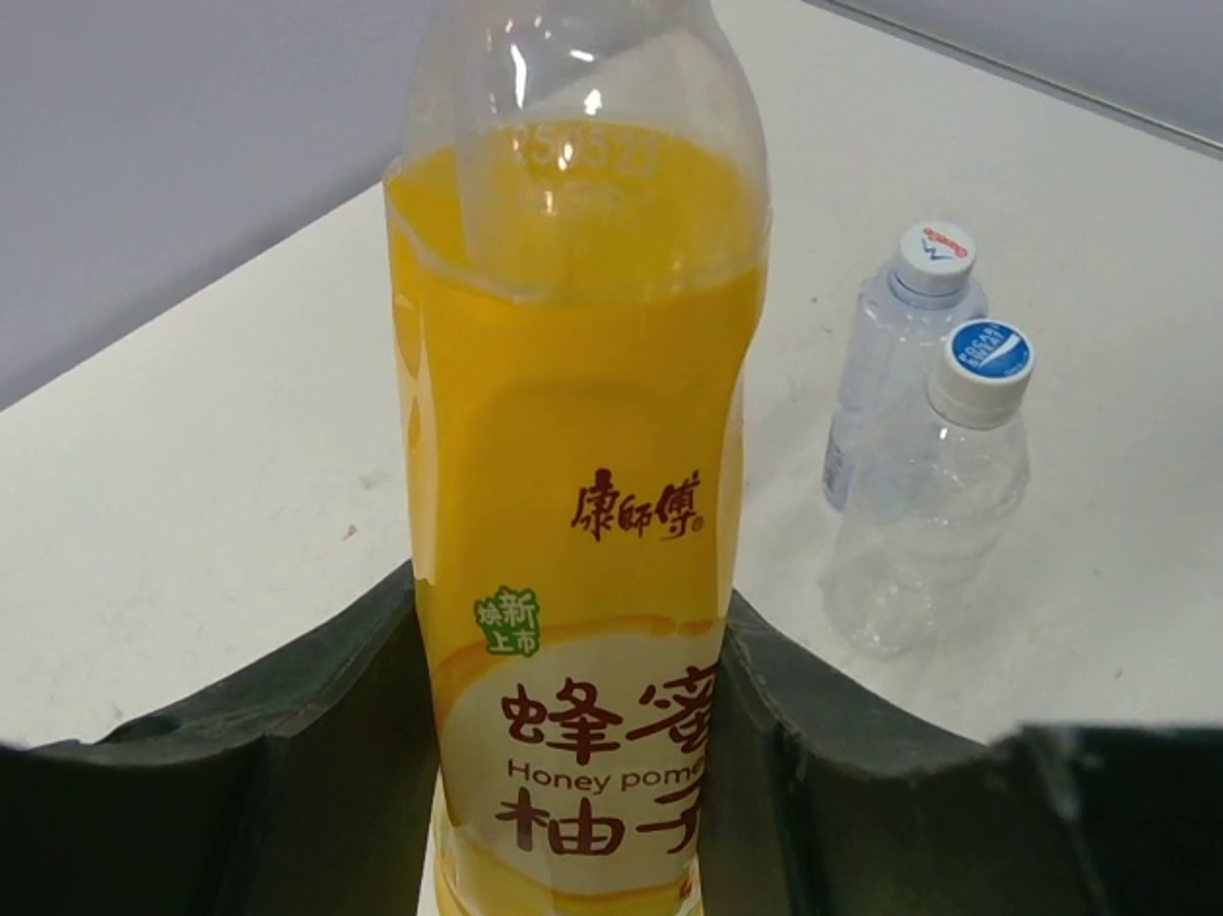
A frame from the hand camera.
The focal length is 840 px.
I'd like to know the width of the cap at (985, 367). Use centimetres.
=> 2.9
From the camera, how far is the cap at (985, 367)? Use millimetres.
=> 274
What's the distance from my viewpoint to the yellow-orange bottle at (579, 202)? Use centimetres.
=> 7.9
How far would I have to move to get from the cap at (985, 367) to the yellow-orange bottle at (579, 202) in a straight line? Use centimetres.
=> 23.4
